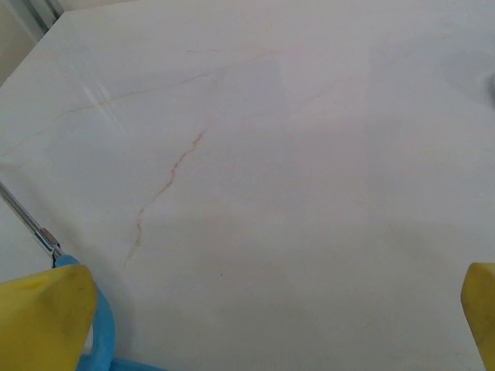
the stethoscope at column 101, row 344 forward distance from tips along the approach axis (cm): 3
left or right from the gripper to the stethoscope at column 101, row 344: left
